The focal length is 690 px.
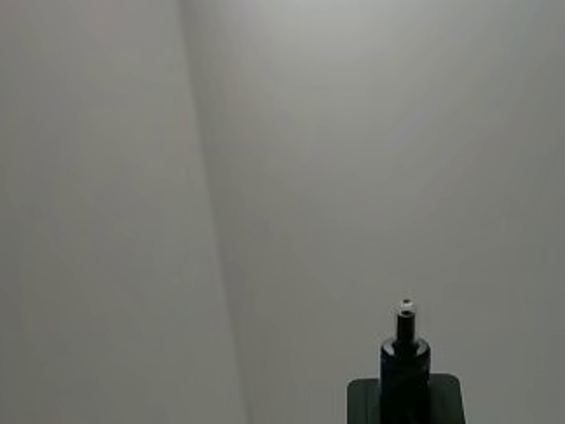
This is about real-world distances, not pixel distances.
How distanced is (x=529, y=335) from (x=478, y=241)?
0.311 ft

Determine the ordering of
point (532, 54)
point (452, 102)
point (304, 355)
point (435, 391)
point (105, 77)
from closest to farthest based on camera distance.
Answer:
point (435, 391)
point (532, 54)
point (452, 102)
point (304, 355)
point (105, 77)

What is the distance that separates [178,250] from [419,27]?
50.6cm

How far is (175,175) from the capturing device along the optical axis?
39.97 inches

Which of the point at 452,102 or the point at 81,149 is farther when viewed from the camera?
the point at 81,149

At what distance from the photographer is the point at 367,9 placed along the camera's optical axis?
71.3cm

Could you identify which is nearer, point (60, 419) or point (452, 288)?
point (452, 288)

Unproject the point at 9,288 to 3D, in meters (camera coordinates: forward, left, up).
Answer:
(0.887, 0.325, -0.092)

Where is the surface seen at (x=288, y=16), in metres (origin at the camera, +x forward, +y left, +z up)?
(0.833, -0.009, 0.237)

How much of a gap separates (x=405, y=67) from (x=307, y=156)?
0.196 meters

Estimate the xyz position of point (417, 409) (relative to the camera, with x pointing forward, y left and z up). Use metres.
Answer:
(0.158, -0.032, -0.046)

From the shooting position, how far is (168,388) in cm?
96.8

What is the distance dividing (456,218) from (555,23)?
20.1cm

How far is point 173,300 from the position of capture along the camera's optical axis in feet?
3.246

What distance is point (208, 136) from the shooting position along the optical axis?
1.051 metres

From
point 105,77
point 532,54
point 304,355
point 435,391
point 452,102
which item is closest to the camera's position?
point 435,391

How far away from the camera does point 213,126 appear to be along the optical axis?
103.2cm

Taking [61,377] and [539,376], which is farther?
[61,377]

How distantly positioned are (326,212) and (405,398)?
25.56 inches

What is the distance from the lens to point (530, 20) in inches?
21.09

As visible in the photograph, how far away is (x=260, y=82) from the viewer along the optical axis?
0.906 m

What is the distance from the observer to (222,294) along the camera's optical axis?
102.9 centimetres
